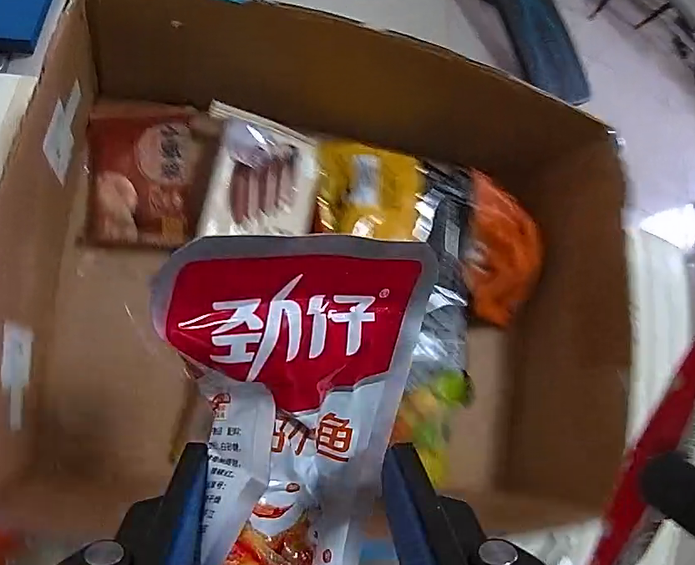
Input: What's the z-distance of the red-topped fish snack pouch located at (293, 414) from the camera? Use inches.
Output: 4.5in
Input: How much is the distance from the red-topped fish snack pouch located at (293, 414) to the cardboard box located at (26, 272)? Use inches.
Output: 7.2in
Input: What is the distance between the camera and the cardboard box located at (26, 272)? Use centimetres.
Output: 21.9cm
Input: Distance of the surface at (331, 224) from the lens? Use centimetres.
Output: 30.9cm
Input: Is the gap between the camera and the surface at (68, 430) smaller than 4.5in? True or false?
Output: false
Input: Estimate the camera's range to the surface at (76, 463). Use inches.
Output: 9.9in
